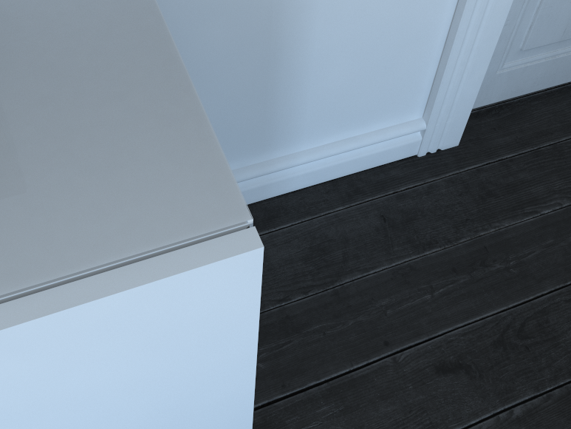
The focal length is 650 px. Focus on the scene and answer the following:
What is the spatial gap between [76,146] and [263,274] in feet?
29.5

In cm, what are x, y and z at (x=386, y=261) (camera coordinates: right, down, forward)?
(22, 10, 147)

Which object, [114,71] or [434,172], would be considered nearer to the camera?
[434,172]

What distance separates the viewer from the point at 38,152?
9.51 meters

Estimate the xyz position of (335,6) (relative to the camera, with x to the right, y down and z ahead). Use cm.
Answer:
(9, -38, 117)

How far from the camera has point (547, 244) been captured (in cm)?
153

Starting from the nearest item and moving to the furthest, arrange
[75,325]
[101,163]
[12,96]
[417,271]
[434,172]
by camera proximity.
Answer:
[75,325] < [417,271] < [434,172] < [12,96] < [101,163]

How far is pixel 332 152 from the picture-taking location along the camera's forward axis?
4.92 feet

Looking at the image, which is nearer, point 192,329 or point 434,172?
point 192,329

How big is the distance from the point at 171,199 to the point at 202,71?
9.27 m

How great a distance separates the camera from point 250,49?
117 cm

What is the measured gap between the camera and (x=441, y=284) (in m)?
1.45

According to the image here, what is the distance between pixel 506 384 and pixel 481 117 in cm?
72

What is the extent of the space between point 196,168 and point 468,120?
892 cm

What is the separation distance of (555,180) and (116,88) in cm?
917

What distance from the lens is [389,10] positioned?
123cm

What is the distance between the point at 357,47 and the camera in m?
1.28

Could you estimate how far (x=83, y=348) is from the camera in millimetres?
629

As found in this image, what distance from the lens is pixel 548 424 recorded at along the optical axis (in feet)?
4.25

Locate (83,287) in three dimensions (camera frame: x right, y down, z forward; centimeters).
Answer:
(-18, 6, 58)

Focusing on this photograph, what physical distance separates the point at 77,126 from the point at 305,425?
925 cm

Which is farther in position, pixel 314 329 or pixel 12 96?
pixel 12 96

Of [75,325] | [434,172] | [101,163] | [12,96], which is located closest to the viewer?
[75,325]
